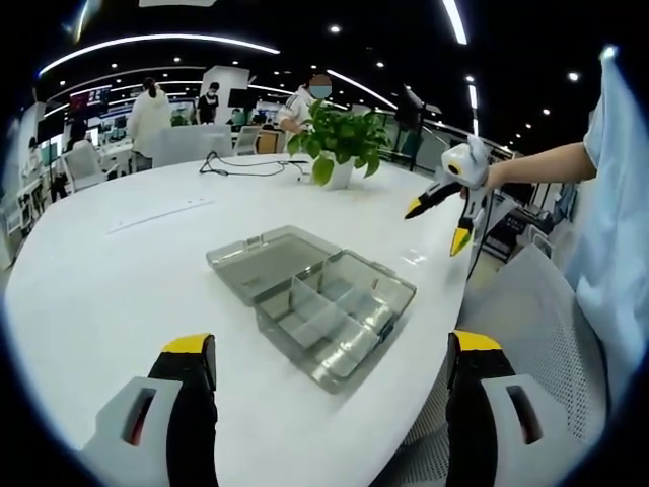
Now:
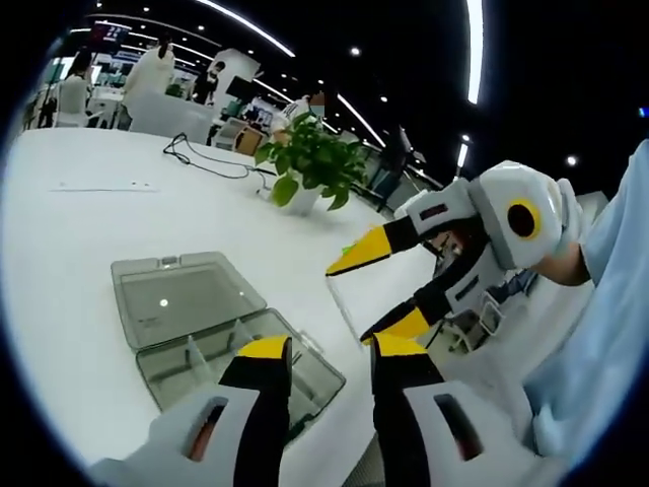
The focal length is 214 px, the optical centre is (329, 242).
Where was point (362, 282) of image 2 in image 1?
[412, 229]
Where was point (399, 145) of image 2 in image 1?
[410, 104]
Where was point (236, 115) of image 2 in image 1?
[246, 122]
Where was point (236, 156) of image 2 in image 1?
[267, 157]
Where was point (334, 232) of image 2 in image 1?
[376, 196]
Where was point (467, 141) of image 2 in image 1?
[472, 82]
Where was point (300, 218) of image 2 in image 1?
[343, 190]
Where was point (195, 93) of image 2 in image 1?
[201, 117]
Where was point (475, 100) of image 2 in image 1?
[464, 41]
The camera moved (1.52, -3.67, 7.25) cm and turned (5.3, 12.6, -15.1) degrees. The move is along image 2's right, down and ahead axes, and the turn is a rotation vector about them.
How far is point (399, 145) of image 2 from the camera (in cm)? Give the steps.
In image 1: (410, 104)
Lens distortion: too large to triangulate
Depth by eye ≈ 186.9 cm
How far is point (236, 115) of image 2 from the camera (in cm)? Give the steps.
In image 1: (246, 122)
Lens distortion: too large to triangulate
Depth by eye ≈ 287.1 cm
